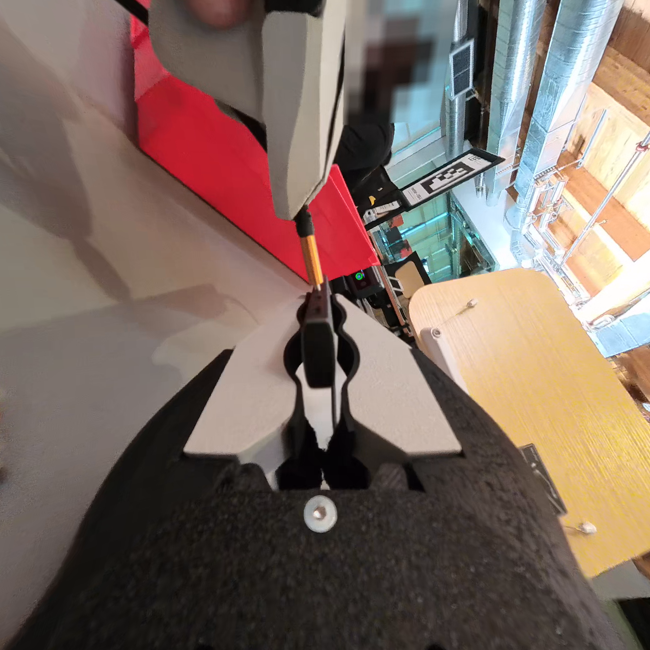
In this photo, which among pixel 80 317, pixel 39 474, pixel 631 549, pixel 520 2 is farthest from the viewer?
pixel 520 2

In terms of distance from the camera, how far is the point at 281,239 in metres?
0.300

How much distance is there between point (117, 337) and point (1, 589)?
83 mm

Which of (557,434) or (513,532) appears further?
(557,434)

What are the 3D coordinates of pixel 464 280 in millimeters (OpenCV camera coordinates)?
(200, -65, 394)

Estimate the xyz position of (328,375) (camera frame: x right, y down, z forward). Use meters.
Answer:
(0.001, 0.016, 0.086)

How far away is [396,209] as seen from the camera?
1.042 metres

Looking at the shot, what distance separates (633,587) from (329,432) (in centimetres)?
797.1

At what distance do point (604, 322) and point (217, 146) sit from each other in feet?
16.284

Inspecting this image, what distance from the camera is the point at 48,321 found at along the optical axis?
10.3 centimetres

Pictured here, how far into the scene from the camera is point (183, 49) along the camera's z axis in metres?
0.084

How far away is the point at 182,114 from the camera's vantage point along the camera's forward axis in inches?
6.69

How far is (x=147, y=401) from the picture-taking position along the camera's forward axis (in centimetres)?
12.5

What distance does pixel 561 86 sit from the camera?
261.3 cm

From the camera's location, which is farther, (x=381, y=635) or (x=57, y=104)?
(x=57, y=104)

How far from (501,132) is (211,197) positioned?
4985mm

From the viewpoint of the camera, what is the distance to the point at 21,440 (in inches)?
3.34

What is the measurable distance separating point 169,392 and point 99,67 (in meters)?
0.225

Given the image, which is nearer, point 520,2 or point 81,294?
point 81,294

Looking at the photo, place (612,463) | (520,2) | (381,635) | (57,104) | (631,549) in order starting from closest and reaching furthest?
(381,635)
(57,104)
(631,549)
(612,463)
(520,2)

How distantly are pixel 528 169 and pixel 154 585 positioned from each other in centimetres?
500.7

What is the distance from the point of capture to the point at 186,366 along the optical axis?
15.1cm

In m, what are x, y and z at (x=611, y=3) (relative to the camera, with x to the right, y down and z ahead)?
(2.155, -2.420, 2.062)
